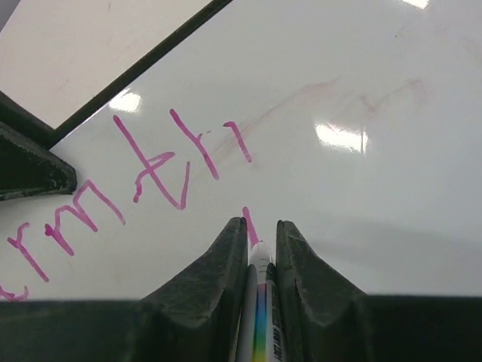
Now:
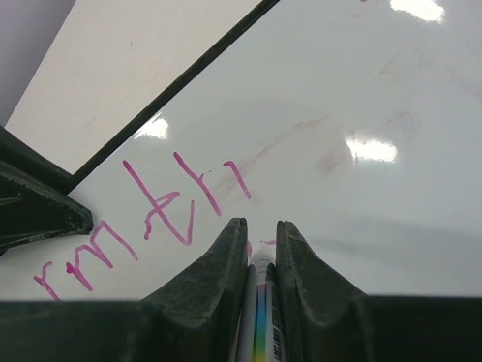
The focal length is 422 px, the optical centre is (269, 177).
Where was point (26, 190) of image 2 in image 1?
[4, 141]
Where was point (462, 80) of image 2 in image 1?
[476, 50]
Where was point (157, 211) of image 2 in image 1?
[149, 172]
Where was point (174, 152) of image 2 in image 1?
[171, 109]
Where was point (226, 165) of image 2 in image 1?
[227, 126]
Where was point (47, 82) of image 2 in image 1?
[16, 40]
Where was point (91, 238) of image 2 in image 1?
[74, 198]
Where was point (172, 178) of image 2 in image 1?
[167, 137]
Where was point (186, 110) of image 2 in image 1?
[182, 67]
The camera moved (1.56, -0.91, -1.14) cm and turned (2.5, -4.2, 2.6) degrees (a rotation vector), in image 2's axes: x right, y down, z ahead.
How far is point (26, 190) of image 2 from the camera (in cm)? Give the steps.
In image 1: (4, 141)
Lens distortion: small
Corrected for the turn = (4, 141) rotated by (-2.5, 4.2, -2.6) degrees = (45, 171)
Parallax in x = 45 − 26 = 19 px
Pixels from centre = 45 − 269 = -224 px
Depth = (focal length × move right − pixels from centre × move ahead) ÷ parallax = (422 × 1.56 − (-224) × (-1.14)) ÷ 19 = (658.32 − 255.36) ÷ 19 = 402.96 ÷ 19 = 21.2 cm
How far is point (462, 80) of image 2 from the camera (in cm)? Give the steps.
In image 1: (476, 50)
Lens distortion: small
Corrected for the turn = (476, 50) rotated by (-2.5, 4.2, -2.6) degrees = (507, 55)
Parallax in x = 507 − 462 = 45 px
Pixels from centre = 507 − 269 = 238 px
Depth = (focal length × move right − pixels from centre × move ahead) ÷ parallax = (422 × 1.56 − 238 × (-1.14)) ÷ 45 = (658.32 − (-271.32)) ÷ 45 = 929.64 ÷ 45 = 20.7 cm
